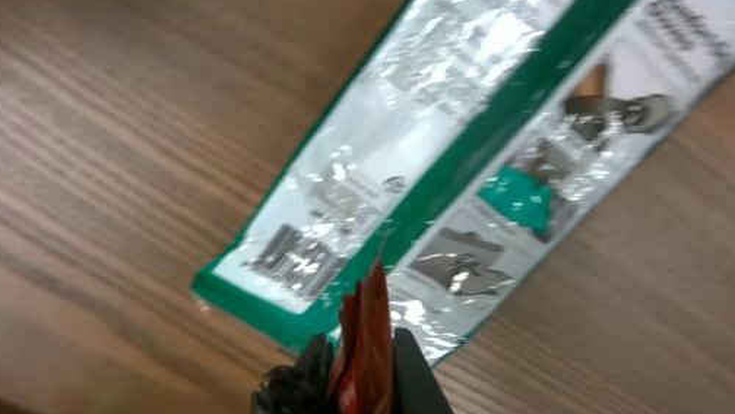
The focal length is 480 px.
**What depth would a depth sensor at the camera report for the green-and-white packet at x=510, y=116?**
approx. 7.9 in

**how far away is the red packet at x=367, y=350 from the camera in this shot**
approx. 3.1 in

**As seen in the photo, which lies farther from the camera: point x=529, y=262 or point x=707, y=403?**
point x=707, y=403

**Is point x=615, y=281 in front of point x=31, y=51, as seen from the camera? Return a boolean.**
false

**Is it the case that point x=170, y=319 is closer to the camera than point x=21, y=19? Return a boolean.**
false

